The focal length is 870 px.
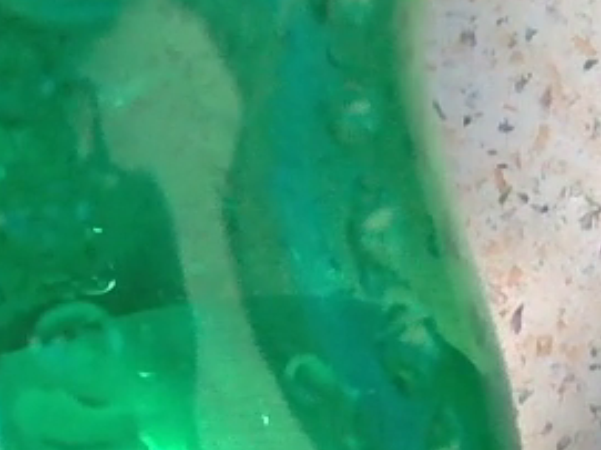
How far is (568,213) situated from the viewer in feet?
0.46

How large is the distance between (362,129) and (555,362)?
0.06m

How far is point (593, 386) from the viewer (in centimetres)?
15.0

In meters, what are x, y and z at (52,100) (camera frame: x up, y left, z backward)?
(0.013, 0.025, -0.086)

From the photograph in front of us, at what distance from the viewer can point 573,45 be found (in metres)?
0.14

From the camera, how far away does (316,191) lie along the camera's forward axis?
0.353ft

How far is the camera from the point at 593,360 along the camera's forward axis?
0.15 metres

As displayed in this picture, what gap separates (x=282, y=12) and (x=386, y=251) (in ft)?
0.11

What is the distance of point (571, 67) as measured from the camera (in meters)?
0.14

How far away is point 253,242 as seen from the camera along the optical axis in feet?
0.32

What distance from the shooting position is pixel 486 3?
12.7 cm

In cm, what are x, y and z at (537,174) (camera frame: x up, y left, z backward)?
(0.8, -3.5, -13.7)

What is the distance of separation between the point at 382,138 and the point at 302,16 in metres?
0.02

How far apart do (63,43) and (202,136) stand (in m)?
0.02

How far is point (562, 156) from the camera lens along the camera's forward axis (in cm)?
13.9

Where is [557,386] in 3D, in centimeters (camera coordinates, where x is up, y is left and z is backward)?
(-2.7, -4.1, -14.6)

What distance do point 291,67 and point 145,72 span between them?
0.02 meters
